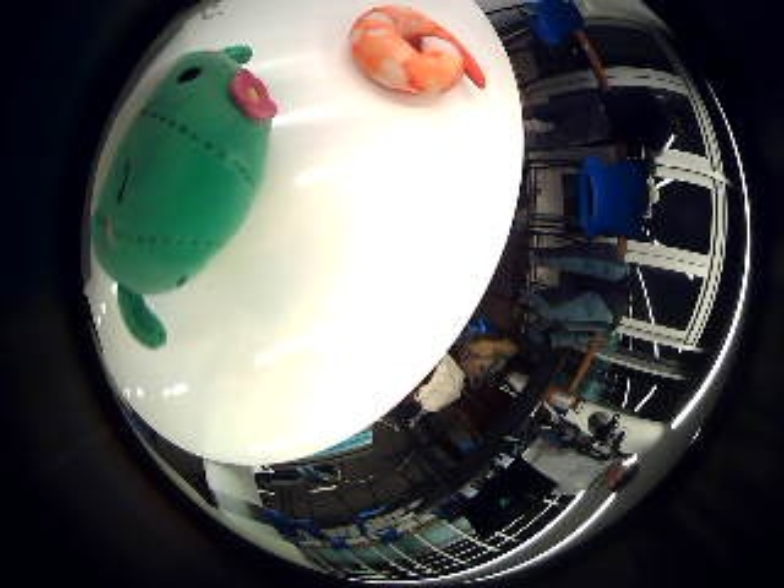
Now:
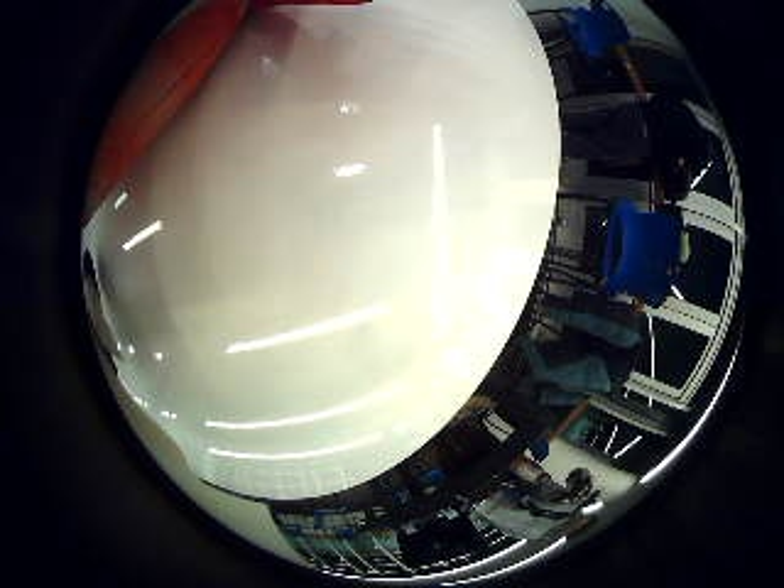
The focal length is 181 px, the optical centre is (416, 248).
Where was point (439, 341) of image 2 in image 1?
[493, 171]
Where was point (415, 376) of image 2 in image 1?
[489, 184]
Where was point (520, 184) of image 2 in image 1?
[505, 125]
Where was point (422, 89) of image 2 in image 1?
[477, 94]
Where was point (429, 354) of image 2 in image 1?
[491, 175]
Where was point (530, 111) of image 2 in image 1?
[505, 99]
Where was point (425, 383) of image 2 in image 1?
[492, 192]
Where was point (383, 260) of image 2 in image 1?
[478, 135]
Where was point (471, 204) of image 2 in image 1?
[493, 127]
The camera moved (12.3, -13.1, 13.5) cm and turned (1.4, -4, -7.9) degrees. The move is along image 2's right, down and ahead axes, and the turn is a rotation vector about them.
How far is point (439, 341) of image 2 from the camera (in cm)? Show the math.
Match in image 1: (493, 171)
Lens distortion: too large to triangulate
Depth ≈ 8.6 cm
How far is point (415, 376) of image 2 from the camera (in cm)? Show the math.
Match in image 1: (489, 184)
Lens distortion: too large to triangulate
Depth ≈ 8.3 cm
